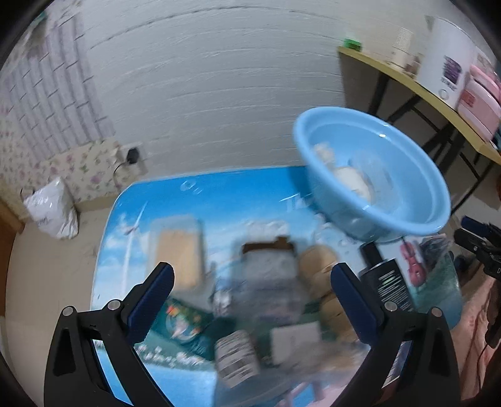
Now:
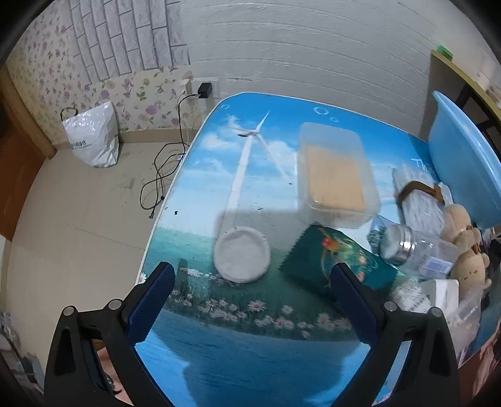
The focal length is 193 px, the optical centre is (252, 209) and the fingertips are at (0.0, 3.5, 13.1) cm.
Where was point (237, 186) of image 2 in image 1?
[124, 276]
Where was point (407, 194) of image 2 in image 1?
[245, 255]
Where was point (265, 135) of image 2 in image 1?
[142, 227]
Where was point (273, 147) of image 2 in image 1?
[145, 238]
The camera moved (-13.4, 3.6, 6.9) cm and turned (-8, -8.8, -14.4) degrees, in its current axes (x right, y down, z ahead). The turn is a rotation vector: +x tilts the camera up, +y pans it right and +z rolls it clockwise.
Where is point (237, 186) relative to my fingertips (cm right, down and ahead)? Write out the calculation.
In image 1: (124, 276)
Lens distortion: too large to triangulate
Depth by eye ~ 16.4 cm
Right of the camera = (x - centre x) * depth / focal length = (237 - 252) * 16.4 / 193 = -1.3 cm
Down from the camera = (y - centre y) * depth / focal length = (186 - 209) * 16.4 / 193 = -2.0 cm
From the fingertips = (right, down, depth) - fingertips = (-1.3, -2.0, 16.4) - (0.0, 3.5, 13.1) = (-1.3, -5.5, 3.3) cm
Between the fingers? no
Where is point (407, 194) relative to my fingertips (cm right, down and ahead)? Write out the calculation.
In image 1: (245, 255)
Lens distortion: too large to triangulate
Depth by eye ~ 13.6 cm
Right of the camera ~ 14.5 cm
Down from the camera ~ -1.4 cm
From the fingertips = (right, down, depth) - fingertips = (14.5, -1.4, 13.6) - (0.0, 3.5, 13.1) = (14.5, -4.9, 0.5) cm
Between the fingers? no
